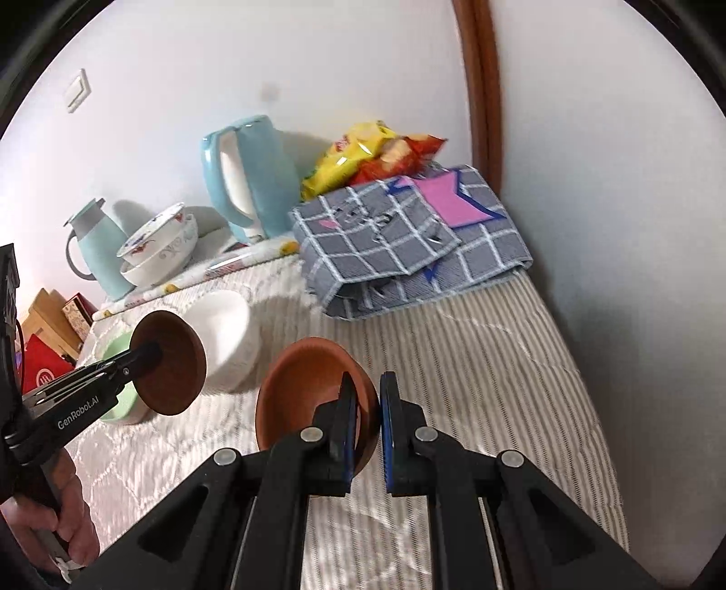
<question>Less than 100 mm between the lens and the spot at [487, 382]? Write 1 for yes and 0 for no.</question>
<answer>0</answer>
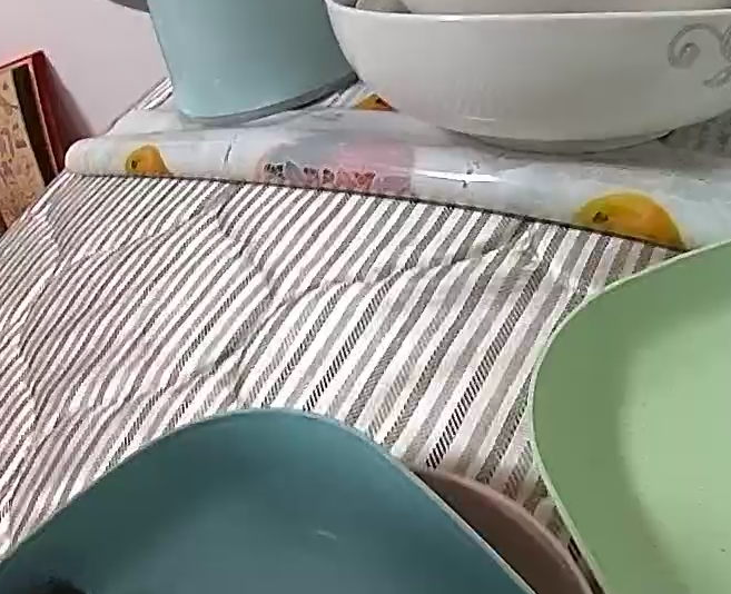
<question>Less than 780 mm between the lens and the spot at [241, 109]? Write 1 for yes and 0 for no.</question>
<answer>1</answer>
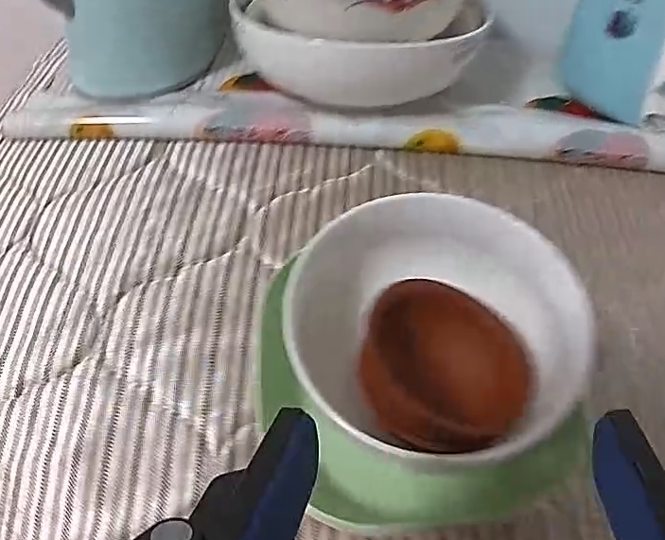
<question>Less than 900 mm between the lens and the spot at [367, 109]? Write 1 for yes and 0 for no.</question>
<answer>1</answer>
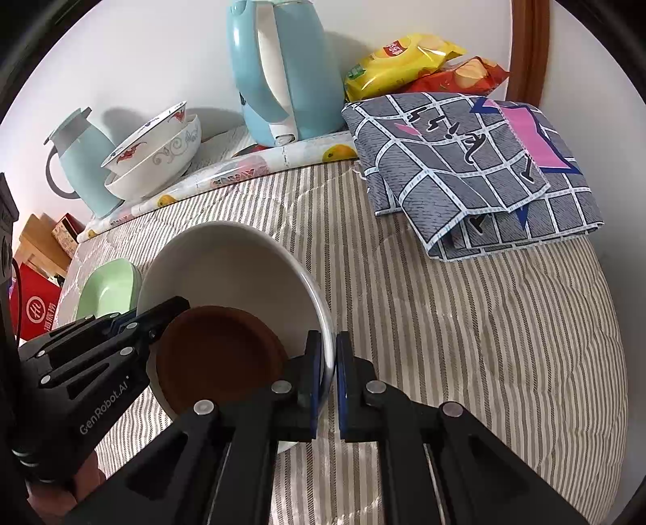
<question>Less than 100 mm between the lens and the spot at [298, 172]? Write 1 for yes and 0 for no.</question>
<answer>0</answer>
